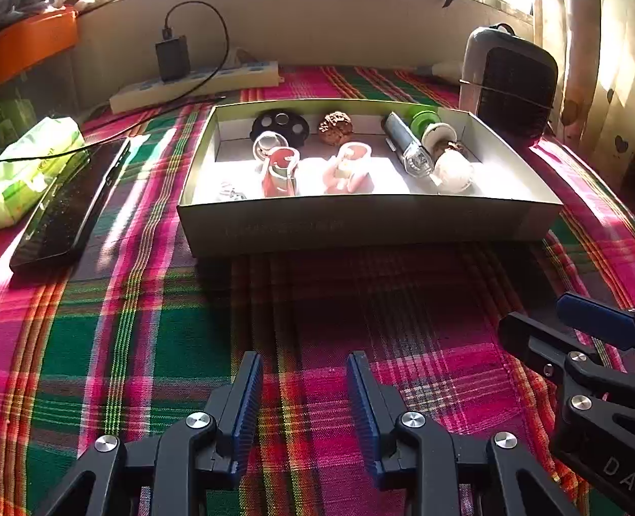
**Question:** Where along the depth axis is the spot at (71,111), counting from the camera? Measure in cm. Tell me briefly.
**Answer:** About 38.0cm.

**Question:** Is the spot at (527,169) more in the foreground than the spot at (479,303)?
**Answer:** No.

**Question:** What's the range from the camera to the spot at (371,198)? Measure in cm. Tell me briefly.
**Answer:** Its depth is about 14.8cm.

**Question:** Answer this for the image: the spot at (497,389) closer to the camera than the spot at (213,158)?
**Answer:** Yes.

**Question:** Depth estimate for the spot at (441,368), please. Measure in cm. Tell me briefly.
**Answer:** 12.7cm, roughly.

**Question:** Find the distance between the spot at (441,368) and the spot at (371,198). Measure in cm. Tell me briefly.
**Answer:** I get 8.6cm.

